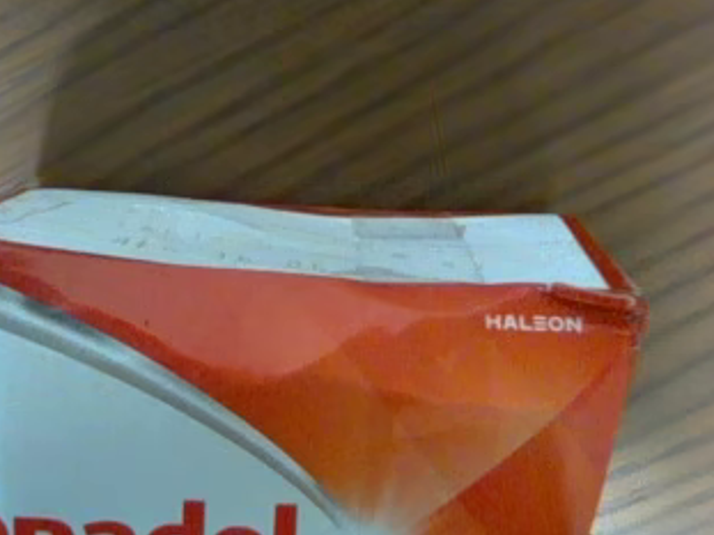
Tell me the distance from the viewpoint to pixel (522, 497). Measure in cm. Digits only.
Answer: 7
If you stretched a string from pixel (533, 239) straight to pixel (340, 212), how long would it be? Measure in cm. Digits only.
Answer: 2
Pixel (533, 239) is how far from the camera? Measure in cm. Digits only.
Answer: 8
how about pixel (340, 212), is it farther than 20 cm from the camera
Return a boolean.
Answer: False
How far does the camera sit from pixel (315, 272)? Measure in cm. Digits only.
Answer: 7
